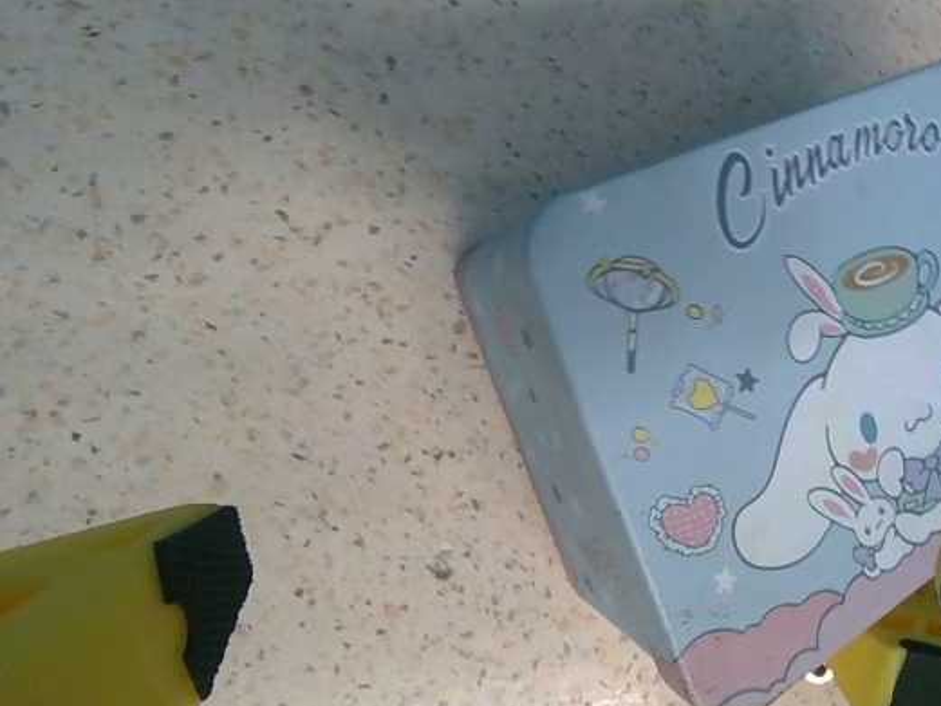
Operator: How should I move, left or right, to get my gripper in line with the tin at <811, 360>? Reply in plain English.
Robot: The tin at <811, 360>? right.
Operator: Tell me the along-axis distance from the gripper's tips to the tin at <811, 360>. Give it in inches. Reply in plain English.
Robot: About 3.2 in.
